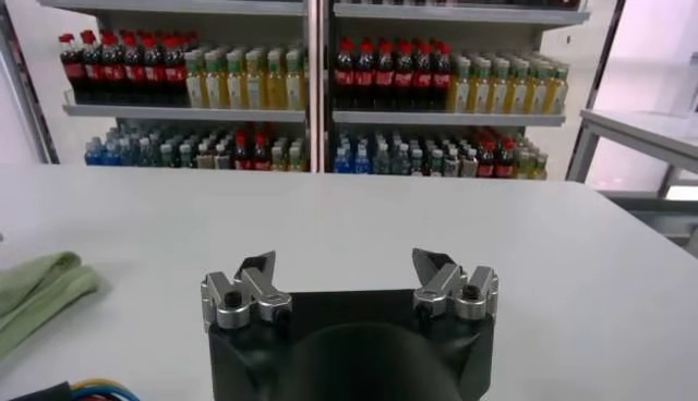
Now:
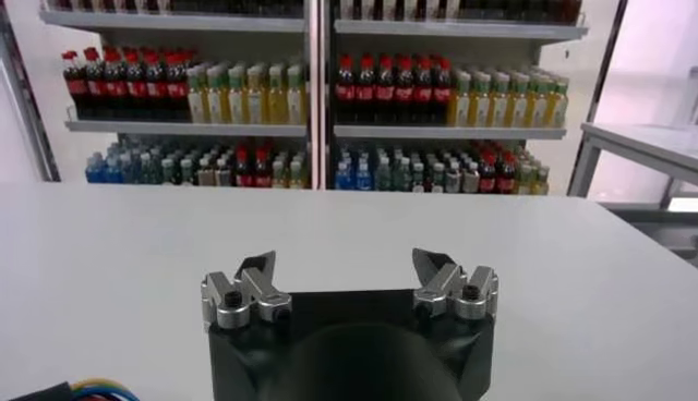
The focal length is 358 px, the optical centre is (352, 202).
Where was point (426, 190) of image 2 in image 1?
[425, 175]
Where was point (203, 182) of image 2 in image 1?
[202, 166]
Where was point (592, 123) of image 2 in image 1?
[591, 110]
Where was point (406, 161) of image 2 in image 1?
[404, 148]
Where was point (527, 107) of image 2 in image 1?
[526, 93]
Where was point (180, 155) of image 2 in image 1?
[179, 140]
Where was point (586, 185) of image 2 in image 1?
[584, 173]
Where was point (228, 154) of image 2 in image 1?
[227, 139]
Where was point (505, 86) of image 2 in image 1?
[505, 72]
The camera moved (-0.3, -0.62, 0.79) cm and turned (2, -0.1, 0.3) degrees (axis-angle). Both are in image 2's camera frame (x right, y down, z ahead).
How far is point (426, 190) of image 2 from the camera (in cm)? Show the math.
Match in image 1: (425, 175)
Lens distortion: small
Corrected for the turn = (425, 175) rotated by (-2, 0.1, -0.3) degrees = (425, 187)
Parallax in y = 187 - 190 = -3 px, too small to triangulate
Depth: about 144.2 cm
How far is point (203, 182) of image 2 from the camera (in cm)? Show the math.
Match in image 1: (202, 166)
Lens distortion: small
Corrected for the turn = (202, 166) rotated by (-2, 0.1, -0.3) degrees = (203, 179)
Parallax in y = 179 - 182 = -3 px, too small to triangulate
Depth: about 140.3 cm
